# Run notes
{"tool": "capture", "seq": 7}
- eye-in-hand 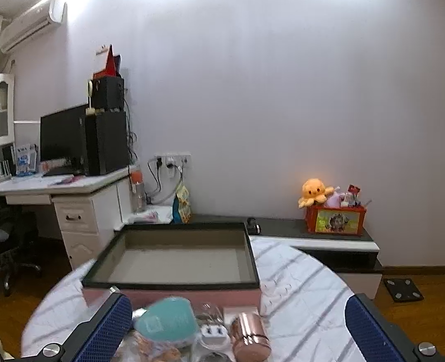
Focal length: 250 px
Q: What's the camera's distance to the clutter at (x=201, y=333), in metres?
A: 0.25 meters.
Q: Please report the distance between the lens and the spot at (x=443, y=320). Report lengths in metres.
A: 0.94 meters.
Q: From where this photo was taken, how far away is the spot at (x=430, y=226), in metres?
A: 1.37 meters.
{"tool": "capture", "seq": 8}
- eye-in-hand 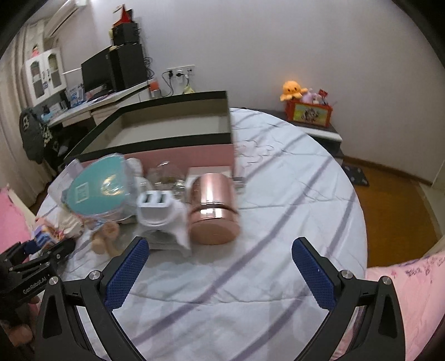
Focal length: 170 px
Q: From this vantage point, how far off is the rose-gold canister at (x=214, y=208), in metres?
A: 0.13 meters.
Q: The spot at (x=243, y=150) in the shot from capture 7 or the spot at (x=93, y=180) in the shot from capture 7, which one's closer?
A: The spot at (x=93, y=180) in the shot from capture 7.
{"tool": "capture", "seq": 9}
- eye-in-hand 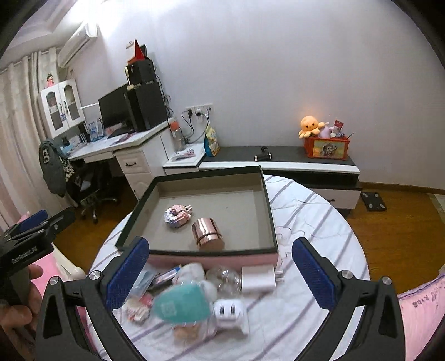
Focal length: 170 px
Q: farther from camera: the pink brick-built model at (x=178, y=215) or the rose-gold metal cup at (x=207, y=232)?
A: The pink brick-built model.
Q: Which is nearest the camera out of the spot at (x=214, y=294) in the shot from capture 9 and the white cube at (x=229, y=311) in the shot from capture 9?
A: The white cube at (x=229, y=311) in the shot from capture 9.
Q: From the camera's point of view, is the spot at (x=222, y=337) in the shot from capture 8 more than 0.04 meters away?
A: Yes.
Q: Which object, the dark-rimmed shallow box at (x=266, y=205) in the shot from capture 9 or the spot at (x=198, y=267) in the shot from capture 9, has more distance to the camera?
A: The dark-rimmed shallow box at (x=266, y=205) in the shot from capture 9.
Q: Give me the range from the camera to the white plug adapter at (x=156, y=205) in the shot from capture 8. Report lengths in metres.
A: 0.12 meters.
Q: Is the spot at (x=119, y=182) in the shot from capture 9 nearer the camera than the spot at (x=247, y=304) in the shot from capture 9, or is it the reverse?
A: The spot at (x=247, y=304) in the shot from capture 9.
